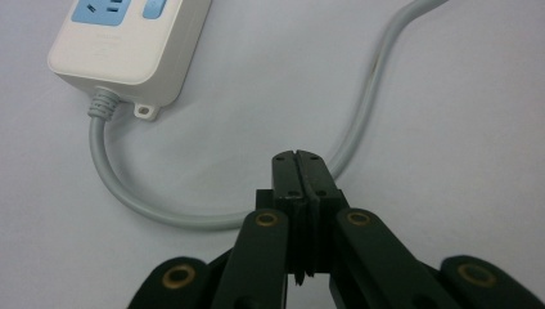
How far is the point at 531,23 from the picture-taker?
0.155 meters

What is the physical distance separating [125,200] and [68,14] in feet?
0.380

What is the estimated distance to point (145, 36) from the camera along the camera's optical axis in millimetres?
151

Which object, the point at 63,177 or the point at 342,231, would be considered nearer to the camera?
the point at 342,231

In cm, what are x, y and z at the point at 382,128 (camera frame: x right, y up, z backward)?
(6.0, 1.4, -14.9)

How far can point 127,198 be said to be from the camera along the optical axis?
145 mm

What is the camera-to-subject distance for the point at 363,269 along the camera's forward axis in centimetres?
5.6

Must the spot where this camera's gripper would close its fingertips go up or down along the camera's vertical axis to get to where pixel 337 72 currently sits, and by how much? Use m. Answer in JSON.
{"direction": "up", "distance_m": 0.054}

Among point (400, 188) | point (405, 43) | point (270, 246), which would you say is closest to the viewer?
point (270, 246)

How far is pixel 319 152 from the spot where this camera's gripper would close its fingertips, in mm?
41

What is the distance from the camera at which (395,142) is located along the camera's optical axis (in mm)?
146

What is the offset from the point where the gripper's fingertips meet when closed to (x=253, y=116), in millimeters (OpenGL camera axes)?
(-21, 28, -49)

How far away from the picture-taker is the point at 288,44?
17.1 centimetres

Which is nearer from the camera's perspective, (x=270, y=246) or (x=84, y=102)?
(x=270, y=246)

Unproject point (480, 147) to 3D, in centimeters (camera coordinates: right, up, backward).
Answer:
(10.6, 0.3, -14.0)

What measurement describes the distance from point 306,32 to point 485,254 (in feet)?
0.492

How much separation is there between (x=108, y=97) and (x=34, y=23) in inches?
4.67

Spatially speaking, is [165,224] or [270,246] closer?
[270,246]

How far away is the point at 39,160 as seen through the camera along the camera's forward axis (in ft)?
0.565

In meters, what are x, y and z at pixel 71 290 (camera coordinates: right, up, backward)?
(-0.107, -0.073, -0.147)

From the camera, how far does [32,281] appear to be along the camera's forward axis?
0.151 meters

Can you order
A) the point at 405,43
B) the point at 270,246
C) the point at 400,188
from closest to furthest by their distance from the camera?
the point at 270,246 < the point at 400,188 < the point at 405,43

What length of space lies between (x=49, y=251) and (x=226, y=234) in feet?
0.336

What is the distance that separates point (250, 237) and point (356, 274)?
0.025m

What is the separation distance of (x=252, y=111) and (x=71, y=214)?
120mm

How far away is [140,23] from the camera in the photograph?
15.4 centimetres

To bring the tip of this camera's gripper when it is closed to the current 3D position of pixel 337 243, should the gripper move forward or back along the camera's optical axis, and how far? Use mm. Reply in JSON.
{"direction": "back", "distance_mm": 41}
